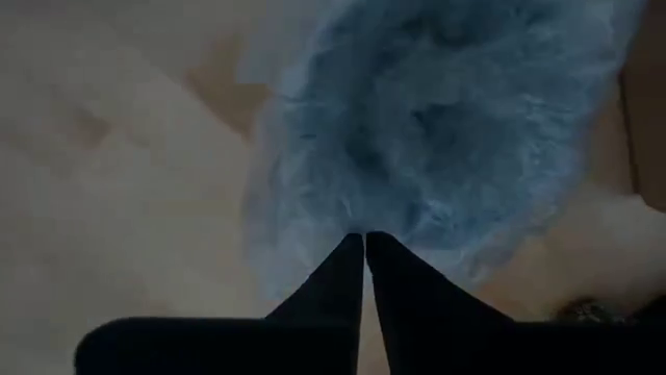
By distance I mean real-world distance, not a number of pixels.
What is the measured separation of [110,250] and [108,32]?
120 millimetres

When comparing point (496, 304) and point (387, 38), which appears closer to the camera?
point (387, 38)

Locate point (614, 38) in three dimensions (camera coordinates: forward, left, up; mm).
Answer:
(177, -148, 80)

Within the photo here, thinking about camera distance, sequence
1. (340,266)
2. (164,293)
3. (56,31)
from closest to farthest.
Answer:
(340,266), (56,31), (164,293)

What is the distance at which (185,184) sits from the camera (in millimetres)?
190

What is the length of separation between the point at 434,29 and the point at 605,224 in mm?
191

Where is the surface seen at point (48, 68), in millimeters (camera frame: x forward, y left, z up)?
(161, 138, 58)

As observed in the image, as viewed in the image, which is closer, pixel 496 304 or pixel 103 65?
pixel 103 65

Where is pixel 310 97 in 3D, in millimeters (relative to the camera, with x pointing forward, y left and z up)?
(178, 13, 48)

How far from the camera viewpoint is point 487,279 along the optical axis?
244 mm

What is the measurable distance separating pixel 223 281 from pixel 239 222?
44 millimetres

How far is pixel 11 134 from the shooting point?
0.17 meters

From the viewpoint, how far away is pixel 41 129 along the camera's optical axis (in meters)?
0.17

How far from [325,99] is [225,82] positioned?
52mm

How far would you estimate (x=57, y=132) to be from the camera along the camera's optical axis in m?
0.17

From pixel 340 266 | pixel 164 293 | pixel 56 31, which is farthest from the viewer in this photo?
pixel 164 293

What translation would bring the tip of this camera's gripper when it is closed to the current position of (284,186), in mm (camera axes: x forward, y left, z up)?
(84, 39, 20)

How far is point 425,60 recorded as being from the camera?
0.577 ft

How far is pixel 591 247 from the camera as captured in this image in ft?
0.81

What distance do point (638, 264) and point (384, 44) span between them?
10.33 inches

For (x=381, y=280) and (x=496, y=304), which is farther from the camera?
(x=496, y=304)

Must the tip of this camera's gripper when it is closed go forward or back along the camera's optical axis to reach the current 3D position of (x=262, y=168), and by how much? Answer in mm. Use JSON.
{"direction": "forward", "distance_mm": 82}

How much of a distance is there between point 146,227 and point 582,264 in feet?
0.99

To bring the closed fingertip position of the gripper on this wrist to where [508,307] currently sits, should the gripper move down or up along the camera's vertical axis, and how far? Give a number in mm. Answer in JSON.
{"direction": "down", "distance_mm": 72}

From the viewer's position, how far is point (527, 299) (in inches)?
10.14

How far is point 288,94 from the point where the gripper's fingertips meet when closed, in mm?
103

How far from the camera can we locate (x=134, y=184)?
18.6 cm
